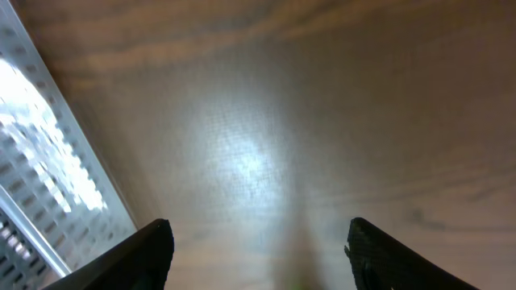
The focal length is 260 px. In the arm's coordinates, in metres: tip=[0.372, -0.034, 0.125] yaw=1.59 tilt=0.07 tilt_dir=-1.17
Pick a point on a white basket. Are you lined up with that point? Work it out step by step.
White basket: pixel (40, 168)
Spot straight below the gripper: (267, 113)
Offset right in the picture ≈ -0.180 m
Offset up in the picture ≈ -0.037 m
Picture right, in the arm's axes = (cos(yaw), sin(yaw)) = (cos(1.59), sin(1.59)) = (-0.019, 1.000)
Picture up, in the arm's axes = (-sin(yaw), cos(yaw)) = (-1.000, -0.019)
Move = offset right × picture right + offset up × picture up = -0.180 × (-0.019, 1.000) + (-0.037) × (-1.000, -0.019) = (0.040, -0.179) m
New position = tip + move = (0.372, -0.034) + (0.040, -0.179) = (0.412, -0.213) m
Distance to move = √(0.040² + (-0.179)²) = 0.183 m
Lined up (within 0.02 m)? 0.183 ≥ 0.02, so no
